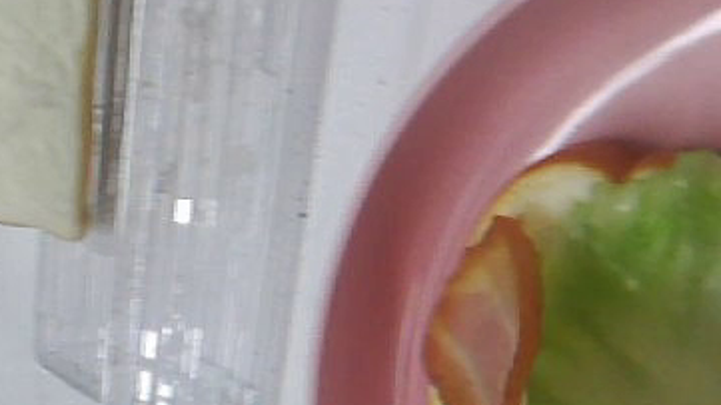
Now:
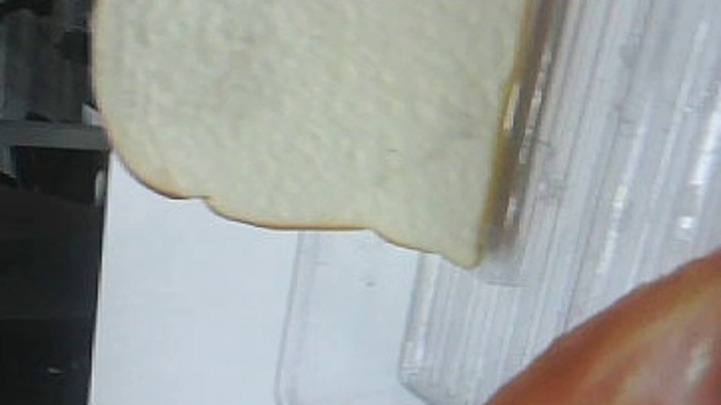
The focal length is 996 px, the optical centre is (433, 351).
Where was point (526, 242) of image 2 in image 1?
[125, 209]
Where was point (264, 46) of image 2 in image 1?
out of view
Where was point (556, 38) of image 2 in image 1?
[127, 4]
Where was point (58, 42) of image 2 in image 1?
out of view
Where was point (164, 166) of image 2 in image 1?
out of view
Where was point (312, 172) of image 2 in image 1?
out of view
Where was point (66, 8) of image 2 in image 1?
out of view
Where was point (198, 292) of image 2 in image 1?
out of view
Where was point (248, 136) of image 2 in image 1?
out of view
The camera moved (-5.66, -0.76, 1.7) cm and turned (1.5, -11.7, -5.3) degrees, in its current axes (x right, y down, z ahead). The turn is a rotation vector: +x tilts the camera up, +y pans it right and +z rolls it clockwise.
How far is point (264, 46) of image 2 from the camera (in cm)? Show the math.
Match in image 1: out of view, so can't triangulate
Estimated depth ≈ 30.1 cm
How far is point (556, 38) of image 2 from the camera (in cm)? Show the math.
Match in image 1: (127, 4)
Lens distortion: small
Without the rotation = (127, 4) rotated by (-1.5, 11.7, 5.3) degrees = (371, 29)
Disparity in x = 371 - 556 = -185 px
Pixels from centre = 371 - 433 = -62 px
Depth = (focal length × move right - pixels from centre × move ahead) / disparity = (996 × (-5.66) - (-62) × 1.7) / (-185) = (-5637.36 - (-105.4)) / (-185) = -5531.96 / (-185) = 29.9 cm
